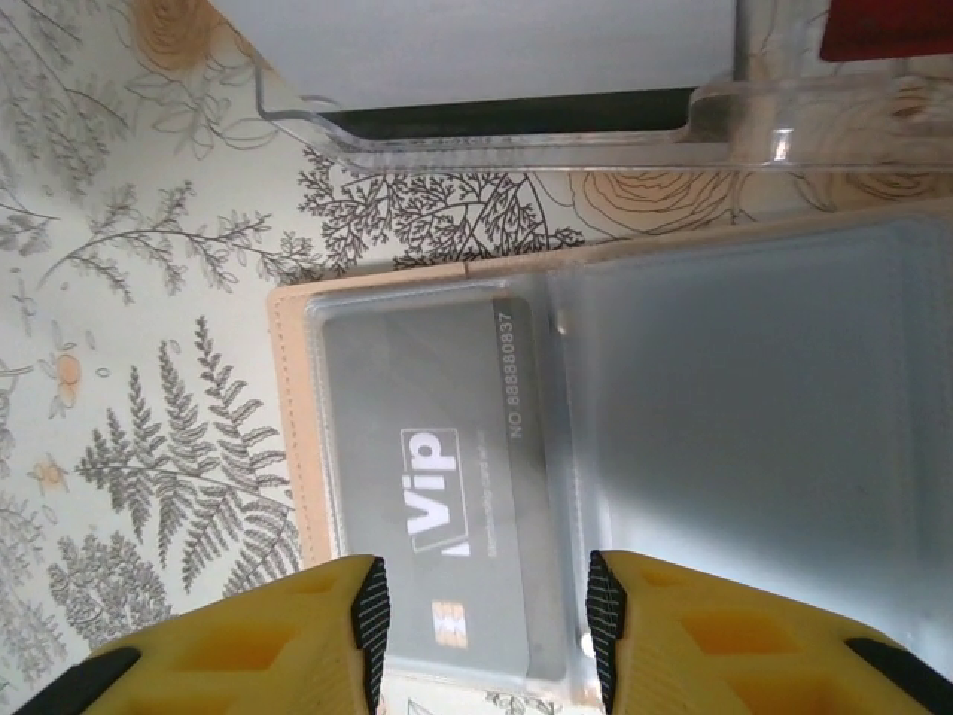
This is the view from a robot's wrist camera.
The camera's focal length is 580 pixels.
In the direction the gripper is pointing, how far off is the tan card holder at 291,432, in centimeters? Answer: 6.8 centimeters
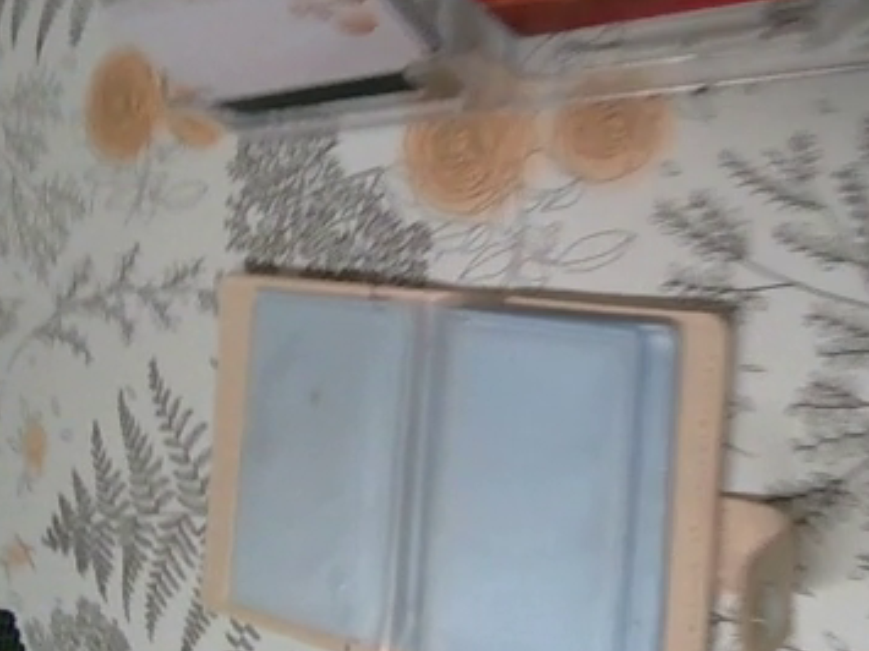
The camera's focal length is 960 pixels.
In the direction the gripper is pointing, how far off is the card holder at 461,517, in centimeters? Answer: 12.8 centimeters
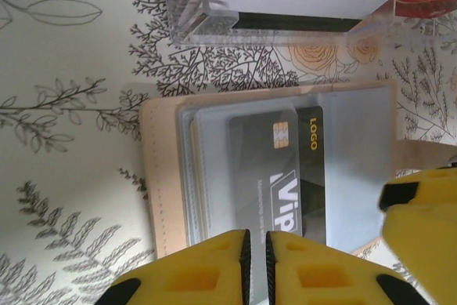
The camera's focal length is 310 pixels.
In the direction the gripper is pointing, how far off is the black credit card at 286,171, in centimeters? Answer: 5.1 centimeters
